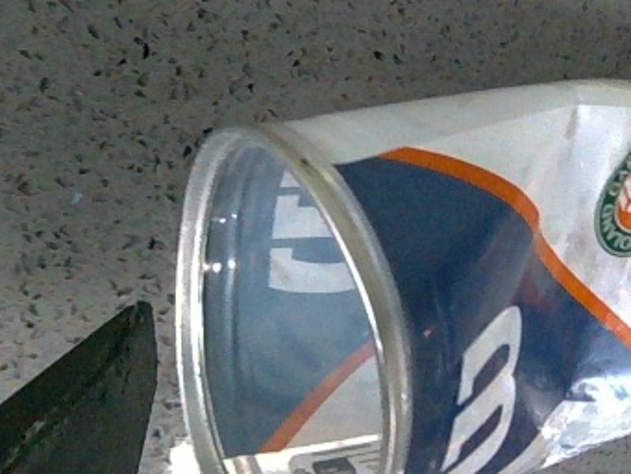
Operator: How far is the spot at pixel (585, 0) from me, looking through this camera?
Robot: 21.6 centimeters
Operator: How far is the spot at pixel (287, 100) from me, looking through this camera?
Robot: 17.1 centimeters
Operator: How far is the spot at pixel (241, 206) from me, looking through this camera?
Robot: 14.7 centimeters
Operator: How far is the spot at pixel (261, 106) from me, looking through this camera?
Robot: 16.9 centimeters
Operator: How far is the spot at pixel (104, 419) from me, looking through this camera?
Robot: 9.0 centimeters
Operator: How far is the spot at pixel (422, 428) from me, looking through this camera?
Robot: 10.3 centimeters
